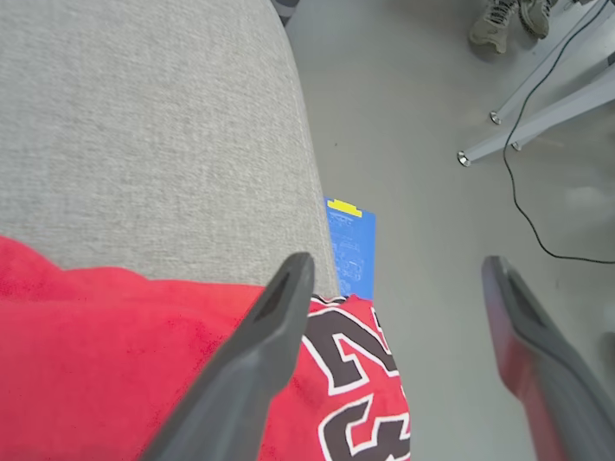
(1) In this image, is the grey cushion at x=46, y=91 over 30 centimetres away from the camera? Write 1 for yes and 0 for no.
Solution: 0
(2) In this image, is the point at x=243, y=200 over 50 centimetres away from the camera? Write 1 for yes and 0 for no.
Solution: 0
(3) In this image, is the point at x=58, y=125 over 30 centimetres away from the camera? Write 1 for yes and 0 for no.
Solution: 0
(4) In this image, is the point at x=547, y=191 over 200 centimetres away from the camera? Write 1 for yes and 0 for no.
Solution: 0
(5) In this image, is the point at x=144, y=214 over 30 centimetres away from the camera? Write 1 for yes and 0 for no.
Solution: 0
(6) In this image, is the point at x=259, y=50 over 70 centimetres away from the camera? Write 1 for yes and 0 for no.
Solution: 0
